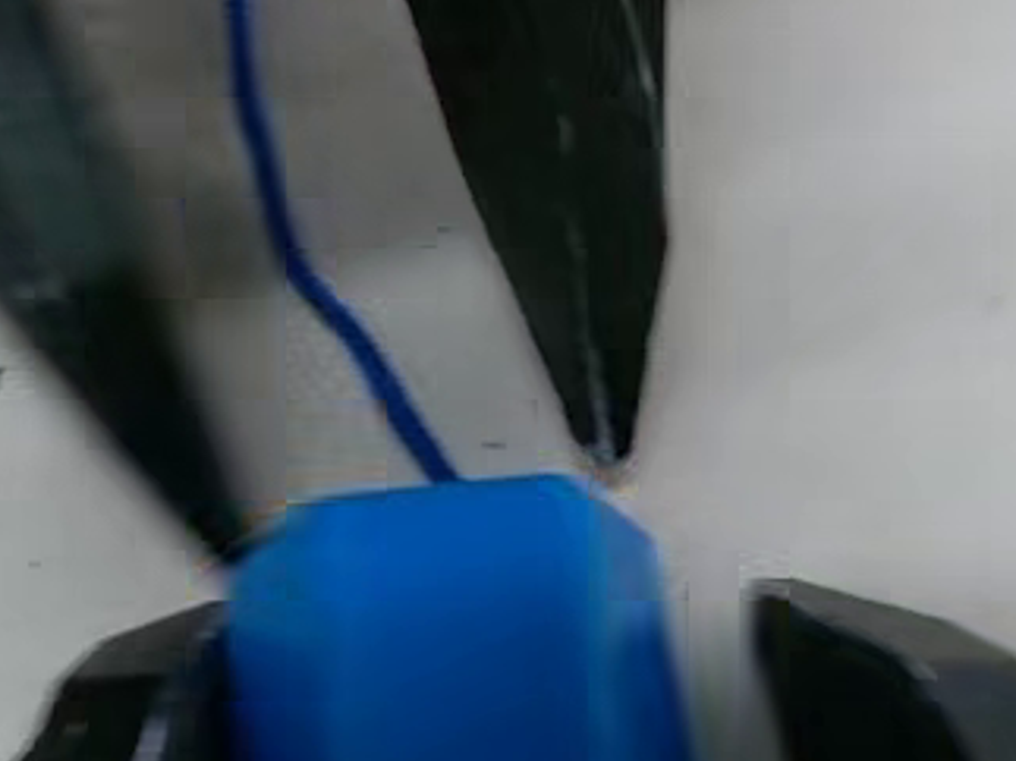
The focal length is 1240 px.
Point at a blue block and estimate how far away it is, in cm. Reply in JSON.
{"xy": [460, 731], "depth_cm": 7.7}
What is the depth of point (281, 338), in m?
0.112
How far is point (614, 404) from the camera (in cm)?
9.7
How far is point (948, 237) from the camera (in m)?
0.113
